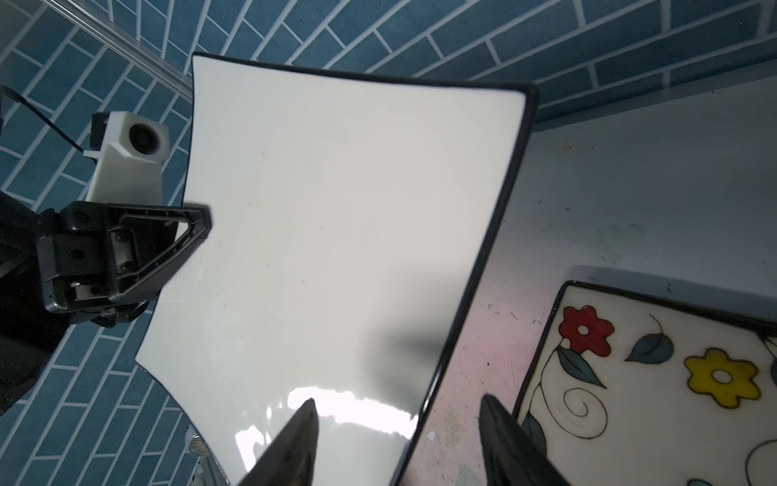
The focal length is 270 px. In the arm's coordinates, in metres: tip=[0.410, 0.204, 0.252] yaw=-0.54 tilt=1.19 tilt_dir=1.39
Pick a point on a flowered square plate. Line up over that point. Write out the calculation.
Flowered square plate: at (646, 402)
Spot straight below the gripper: (426, 412)
Offset right in the image ≈ 0.064 m
Offset up in the image ≈ 0.017 m
Image right, in the arm's axes = (cos(yaw), sin(yaw)) = (cos(-0.54), sin(-0.54)) = (0.858, -0.514)
Image up, in the arm's axes = (-sin(yaw), cos(yaw)) = (0.514, 0.858)
Move = offset right × image right + offset up × image up = 0.064 × (0.858, -0.514) + 0.017 × (0.514, 0.858) = (0.064, -0.018) m
Target = tip + move = (0.410, 0.204) + (0.064, -0.018) = (0.474, 0.186) m
Length of the move = √(0.064² + (-0.018)²) = 0.066 m
Lined up already (within 0.02 m)? 0.066 ≥ 0.02, so no
